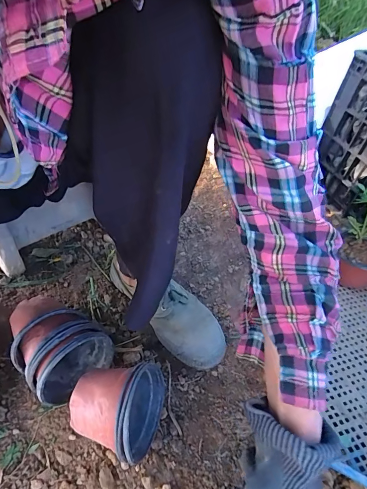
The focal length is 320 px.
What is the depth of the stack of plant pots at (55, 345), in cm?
40.3
